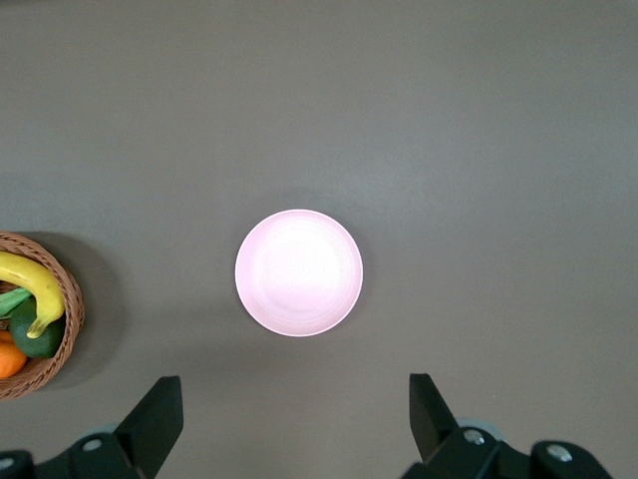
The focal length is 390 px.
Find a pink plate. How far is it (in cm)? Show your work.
Location: (298, 272)
Edge pixels: (234, 273), (363, 273)
Apparent size = 363 - 234 = 129 px
Actual size ≈ 19.9 cm
Distance = focal length × actual size / apparent size = 390 × 19.9 / 129 = 60.2 cm
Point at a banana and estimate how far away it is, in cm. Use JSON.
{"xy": [35, 284], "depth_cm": 54.4}
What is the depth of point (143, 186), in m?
0.615
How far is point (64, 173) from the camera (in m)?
0.611
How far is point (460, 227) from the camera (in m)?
0.628
